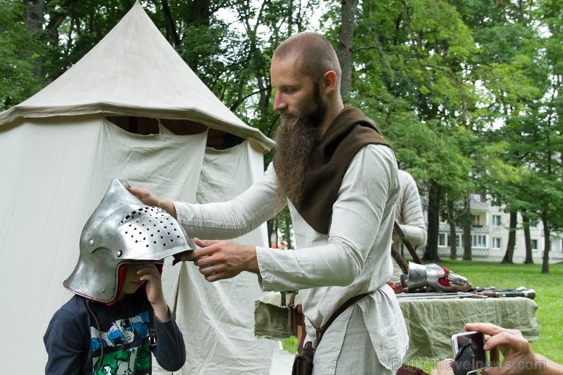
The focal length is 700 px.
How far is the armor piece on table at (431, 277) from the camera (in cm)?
381.2
